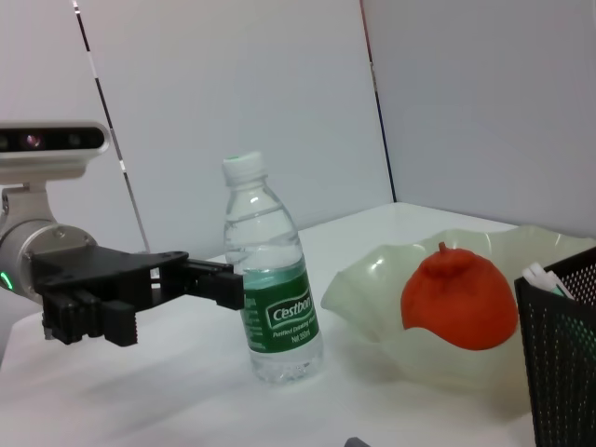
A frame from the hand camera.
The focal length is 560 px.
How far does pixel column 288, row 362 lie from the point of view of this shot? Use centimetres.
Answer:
The camera is 43.3 centimetres from pixel column 288, row 362.
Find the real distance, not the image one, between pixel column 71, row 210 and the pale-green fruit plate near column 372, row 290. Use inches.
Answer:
Close to 18.7 inches.
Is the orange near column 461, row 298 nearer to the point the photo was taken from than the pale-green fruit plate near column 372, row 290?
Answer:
yes
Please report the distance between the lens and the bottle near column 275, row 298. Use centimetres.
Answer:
I'd estimate 42.1 centimetres.
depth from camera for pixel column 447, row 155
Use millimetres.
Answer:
780 millimetres or so.
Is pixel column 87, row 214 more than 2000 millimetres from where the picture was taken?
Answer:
no
